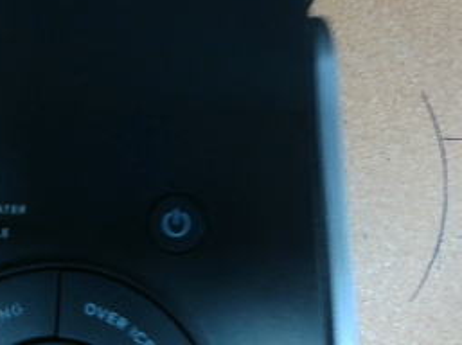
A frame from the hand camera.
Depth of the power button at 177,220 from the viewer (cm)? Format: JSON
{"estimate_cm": 11.5}
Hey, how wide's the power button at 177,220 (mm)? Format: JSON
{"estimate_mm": 11}
